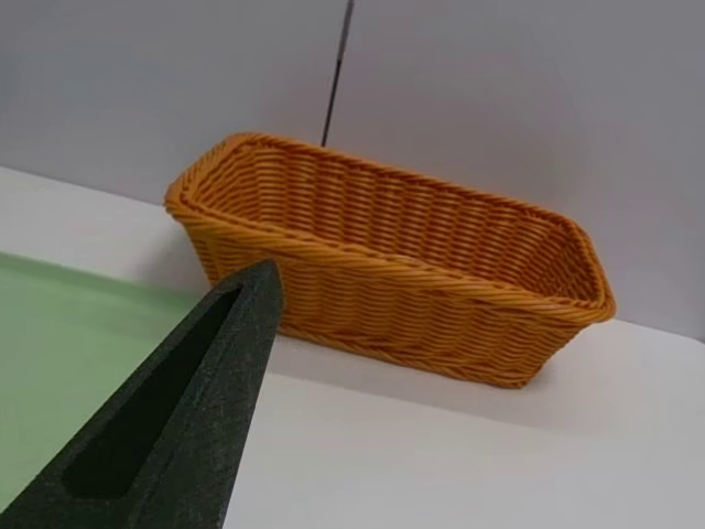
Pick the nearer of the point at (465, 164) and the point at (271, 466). point at (271, 466)
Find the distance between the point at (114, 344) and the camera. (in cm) 45.7
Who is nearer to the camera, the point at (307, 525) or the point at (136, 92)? point at (307, 525)
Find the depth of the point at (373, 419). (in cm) 43.7
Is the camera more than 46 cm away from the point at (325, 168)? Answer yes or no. yes
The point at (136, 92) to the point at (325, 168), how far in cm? 16.1
